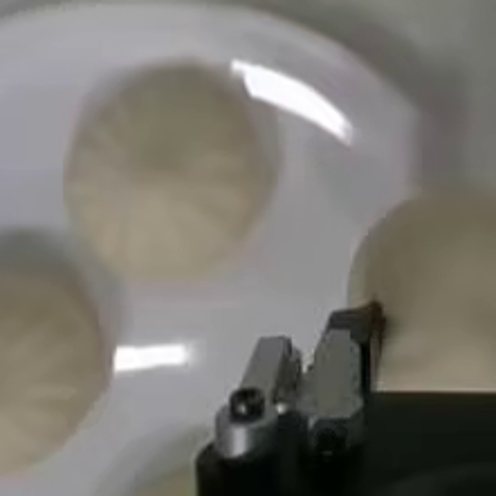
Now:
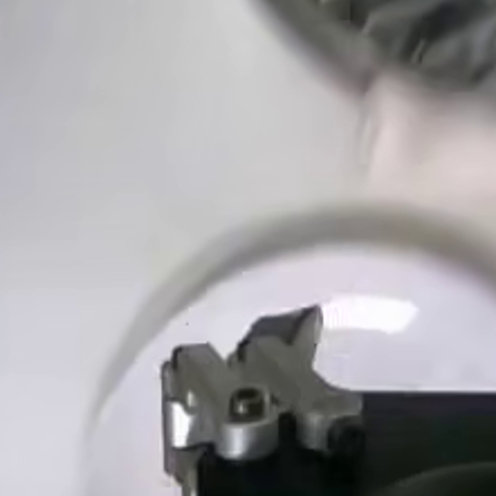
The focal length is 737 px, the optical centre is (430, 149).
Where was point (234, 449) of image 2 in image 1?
on the gripper
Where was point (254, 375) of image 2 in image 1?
on the gripper
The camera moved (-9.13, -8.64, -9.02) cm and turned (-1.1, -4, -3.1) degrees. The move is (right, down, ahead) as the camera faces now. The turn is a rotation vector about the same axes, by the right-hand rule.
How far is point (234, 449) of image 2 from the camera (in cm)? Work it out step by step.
In image 1: it moves with the camera, so can't triangulate
Depth by eye ≈ 13.9 cm
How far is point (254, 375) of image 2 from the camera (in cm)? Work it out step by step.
In image 1: it moves with the camera, so can't triangulate
Depth by eye ≈ 16.2 cm
